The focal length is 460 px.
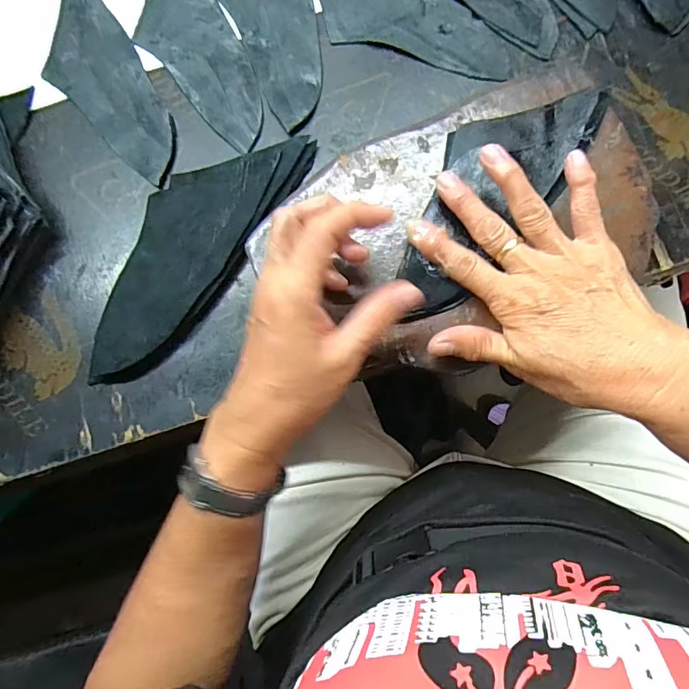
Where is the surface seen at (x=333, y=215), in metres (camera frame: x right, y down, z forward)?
(-0.005, -0.068, 0.245)

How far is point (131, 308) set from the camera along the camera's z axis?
12.75 inches

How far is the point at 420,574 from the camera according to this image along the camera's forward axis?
259 mm

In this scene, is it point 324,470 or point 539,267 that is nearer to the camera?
point 539,267

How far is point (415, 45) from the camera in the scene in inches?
13.76

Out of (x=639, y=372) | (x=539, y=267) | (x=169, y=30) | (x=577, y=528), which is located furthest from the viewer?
(x=169, y=30)

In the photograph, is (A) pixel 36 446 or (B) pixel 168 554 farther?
(A) pixel 36 446

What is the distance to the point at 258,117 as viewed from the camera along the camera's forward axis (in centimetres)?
35.2

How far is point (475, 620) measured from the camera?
20.6cm

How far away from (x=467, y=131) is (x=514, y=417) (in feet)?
0.945

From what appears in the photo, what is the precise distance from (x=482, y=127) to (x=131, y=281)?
263 mm

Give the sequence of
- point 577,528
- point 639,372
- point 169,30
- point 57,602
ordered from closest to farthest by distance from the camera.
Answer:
point 639,372, point 577,528, point 169,30, point 57,602

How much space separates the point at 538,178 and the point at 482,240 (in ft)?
0.223

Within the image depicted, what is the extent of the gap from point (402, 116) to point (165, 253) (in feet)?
0.660

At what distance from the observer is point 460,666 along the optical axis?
0.187 meters

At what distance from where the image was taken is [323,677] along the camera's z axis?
0.205 metres

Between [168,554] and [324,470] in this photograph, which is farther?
[324,470]

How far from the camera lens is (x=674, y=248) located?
310 millimetres

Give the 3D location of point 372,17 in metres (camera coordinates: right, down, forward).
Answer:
(0.022, -0.253, 0.357)

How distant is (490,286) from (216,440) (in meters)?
0.185

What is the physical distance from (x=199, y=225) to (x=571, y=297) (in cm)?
24.7

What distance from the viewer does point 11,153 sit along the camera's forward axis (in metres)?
0.351

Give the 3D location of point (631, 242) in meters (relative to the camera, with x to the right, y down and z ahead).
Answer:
(0.190, -0.068, 0.293)
